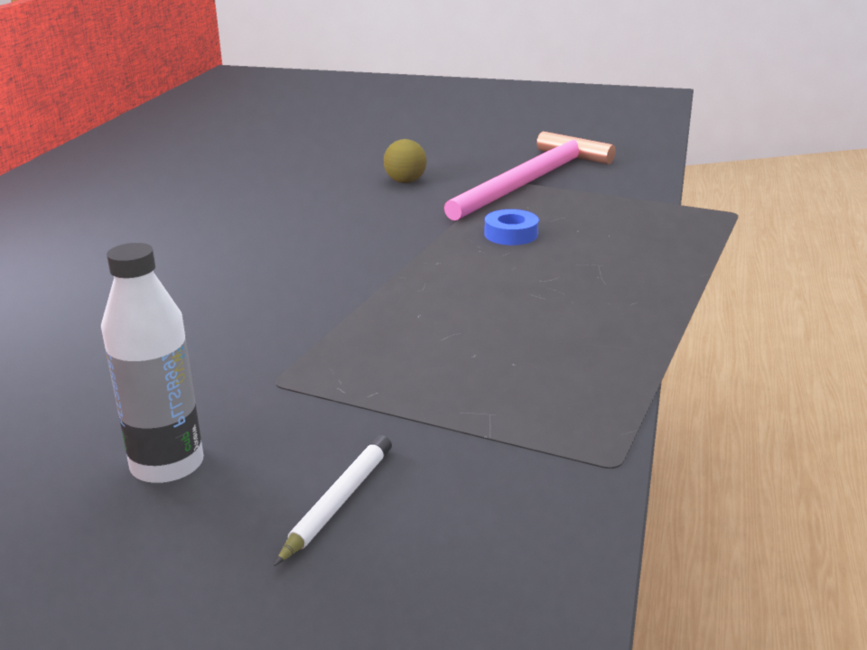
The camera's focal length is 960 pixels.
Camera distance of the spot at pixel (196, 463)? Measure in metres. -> about 0.716 m
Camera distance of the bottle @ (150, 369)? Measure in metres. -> about 0.659 m
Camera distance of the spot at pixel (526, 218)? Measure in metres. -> about 1.097 m
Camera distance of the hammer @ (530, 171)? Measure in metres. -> about 1.239 m
